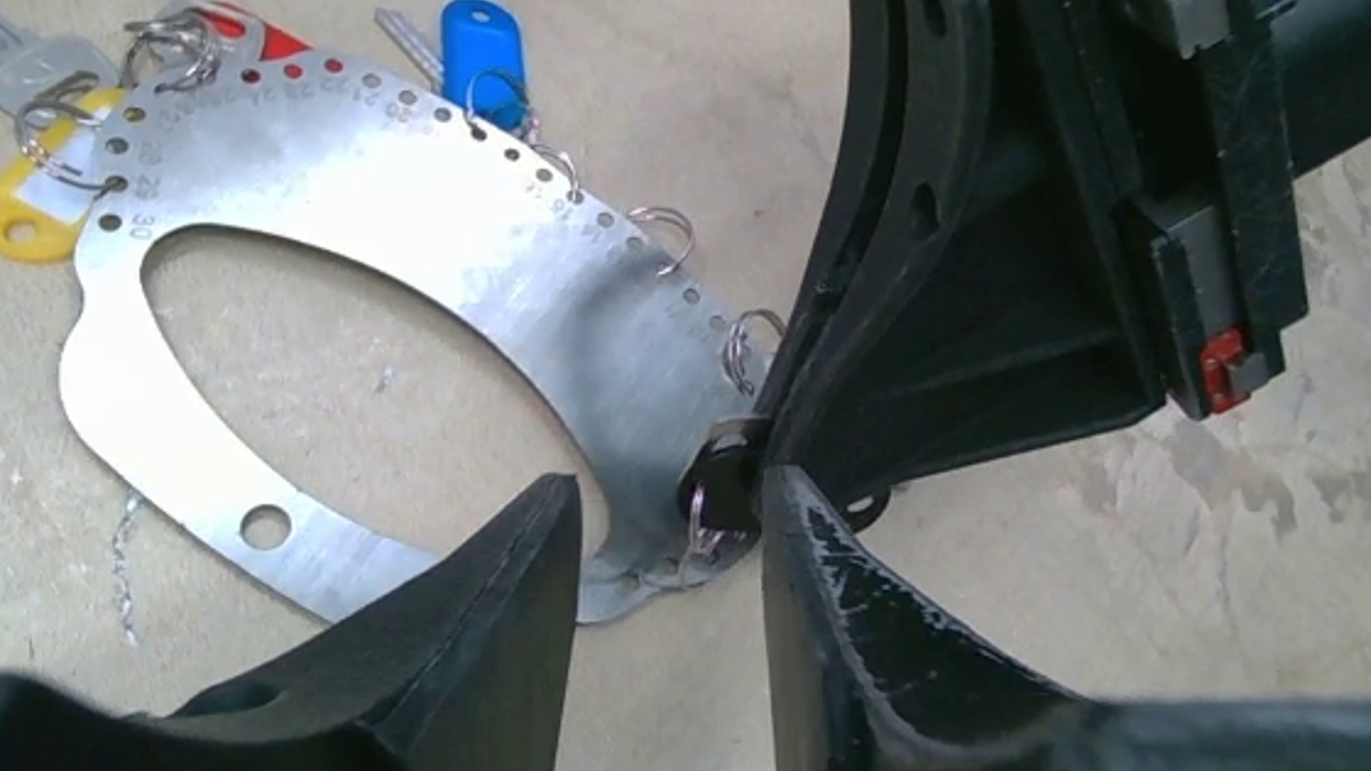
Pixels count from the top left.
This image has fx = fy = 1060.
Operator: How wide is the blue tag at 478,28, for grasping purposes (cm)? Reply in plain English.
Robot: Roughly 2.1 centimetres.
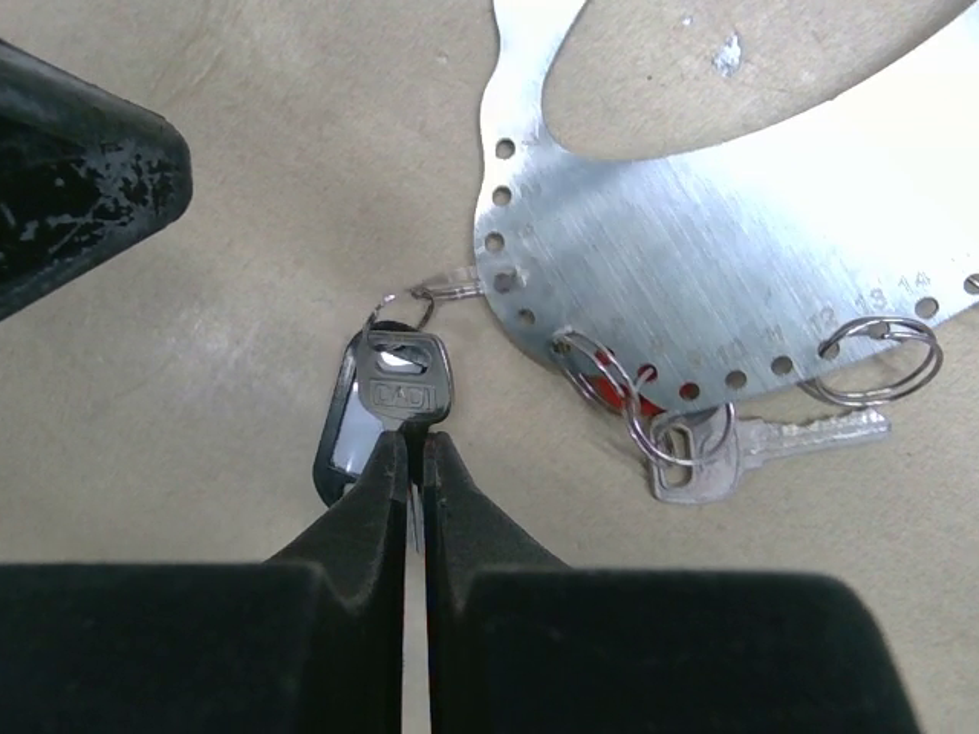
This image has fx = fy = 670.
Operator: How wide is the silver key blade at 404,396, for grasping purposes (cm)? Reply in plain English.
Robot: Roughly 2.1 centimetres.
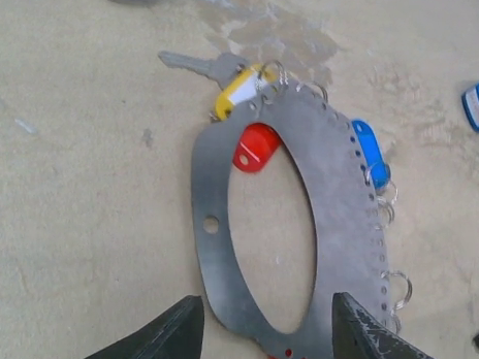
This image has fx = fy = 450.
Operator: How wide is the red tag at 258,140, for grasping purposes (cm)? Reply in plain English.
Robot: Roughly 1.9 centimetres.
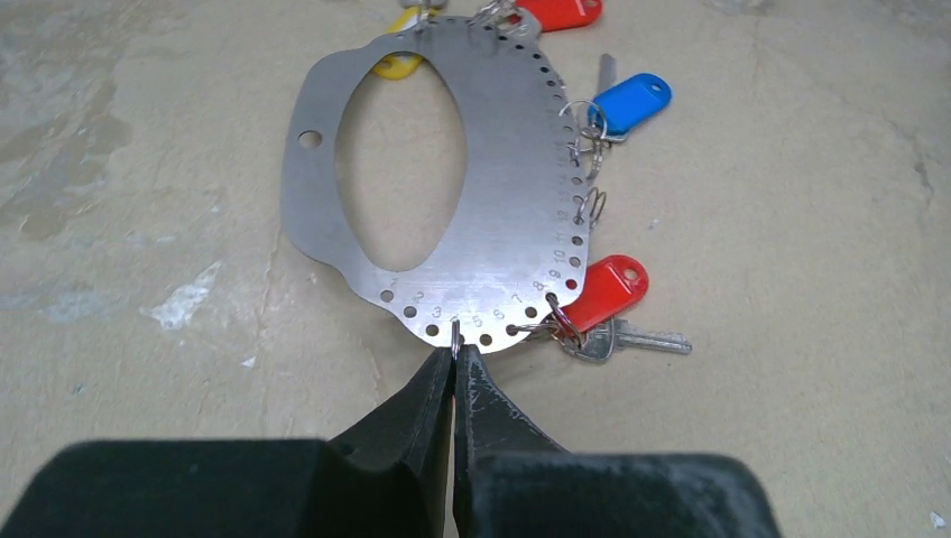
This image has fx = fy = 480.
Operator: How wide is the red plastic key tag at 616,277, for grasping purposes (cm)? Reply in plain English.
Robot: Roughly 2.1 centimetres.
